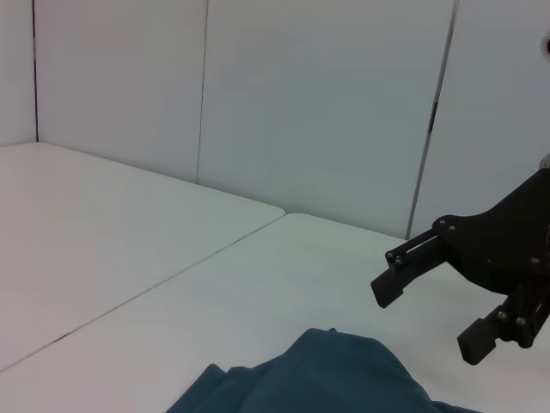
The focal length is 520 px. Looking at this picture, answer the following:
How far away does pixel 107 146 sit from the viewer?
1.025m

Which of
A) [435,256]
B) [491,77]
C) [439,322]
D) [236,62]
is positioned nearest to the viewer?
[435,256]

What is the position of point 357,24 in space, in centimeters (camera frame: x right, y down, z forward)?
(12.7, -26.5, 75.3)

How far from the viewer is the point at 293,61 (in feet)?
2.658

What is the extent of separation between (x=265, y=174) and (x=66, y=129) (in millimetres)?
449

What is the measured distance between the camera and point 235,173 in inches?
35.92

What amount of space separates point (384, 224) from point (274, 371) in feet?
1.406

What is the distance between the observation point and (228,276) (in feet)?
2.008

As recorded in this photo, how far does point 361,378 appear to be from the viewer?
43.3cm

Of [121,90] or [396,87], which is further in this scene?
[121,90]

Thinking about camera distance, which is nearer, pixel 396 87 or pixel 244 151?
pixel 396 87

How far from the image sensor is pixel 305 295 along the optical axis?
59.0 centimetres

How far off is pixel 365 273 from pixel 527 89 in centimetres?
31.4

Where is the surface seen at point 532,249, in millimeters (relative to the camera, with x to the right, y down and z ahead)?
(164, 24, 330)

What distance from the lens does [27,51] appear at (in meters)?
1.025

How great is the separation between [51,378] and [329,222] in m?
0.510

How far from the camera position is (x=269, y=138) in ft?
2.834

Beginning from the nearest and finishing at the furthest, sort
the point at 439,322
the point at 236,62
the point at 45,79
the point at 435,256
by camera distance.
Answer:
the point at 435,256
the point at 439,322
the point at 236,62
the point at 45,79

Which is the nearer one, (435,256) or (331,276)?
(435,256)

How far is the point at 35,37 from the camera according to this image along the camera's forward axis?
1029 mm

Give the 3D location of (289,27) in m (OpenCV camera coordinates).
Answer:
(0.030, -0.276, 0.799)

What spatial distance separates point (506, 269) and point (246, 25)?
0.624m

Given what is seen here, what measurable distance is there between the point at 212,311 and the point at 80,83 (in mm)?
662
